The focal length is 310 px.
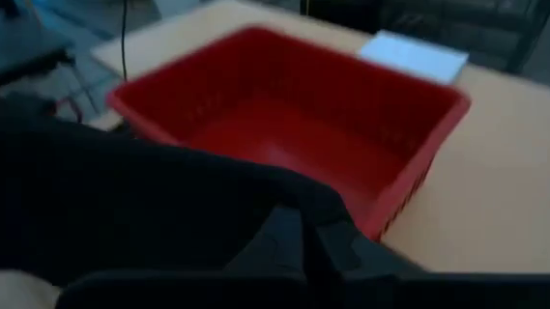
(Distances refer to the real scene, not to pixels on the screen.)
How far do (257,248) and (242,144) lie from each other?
72.3cm

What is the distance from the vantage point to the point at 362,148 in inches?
29.40

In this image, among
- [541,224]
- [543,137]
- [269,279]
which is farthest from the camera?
[543,137]

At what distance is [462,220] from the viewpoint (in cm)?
62.1

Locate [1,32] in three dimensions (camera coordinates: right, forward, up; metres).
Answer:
(-1.015, 1.131, 0.453)

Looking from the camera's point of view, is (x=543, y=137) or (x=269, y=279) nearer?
(x=269, y=279)

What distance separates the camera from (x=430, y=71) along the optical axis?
0.934 m

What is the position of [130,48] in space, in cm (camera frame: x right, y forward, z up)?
(-60.0, 127.7, 43.7)

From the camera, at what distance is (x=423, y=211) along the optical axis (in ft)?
2.095

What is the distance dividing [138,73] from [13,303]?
79.5 centimetres

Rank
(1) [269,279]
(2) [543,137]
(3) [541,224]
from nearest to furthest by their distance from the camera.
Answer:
(1) [269,279]
(3) [541,224]
(2) [543,137]

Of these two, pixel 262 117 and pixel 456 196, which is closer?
pixel 456 196

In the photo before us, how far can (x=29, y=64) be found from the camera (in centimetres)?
98.3

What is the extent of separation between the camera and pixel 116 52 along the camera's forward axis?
1240 mm

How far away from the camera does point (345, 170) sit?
0.704 meters

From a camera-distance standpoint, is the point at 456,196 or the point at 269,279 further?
the point at 456,196

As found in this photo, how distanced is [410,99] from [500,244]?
31.5cm

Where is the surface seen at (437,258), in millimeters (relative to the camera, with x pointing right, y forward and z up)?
(292, 568, -188)

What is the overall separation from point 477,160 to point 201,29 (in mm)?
1202

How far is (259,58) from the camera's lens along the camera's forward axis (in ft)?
2.729

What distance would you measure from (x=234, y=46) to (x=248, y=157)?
0.284 meters

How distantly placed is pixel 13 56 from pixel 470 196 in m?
1.367

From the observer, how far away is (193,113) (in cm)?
78.7
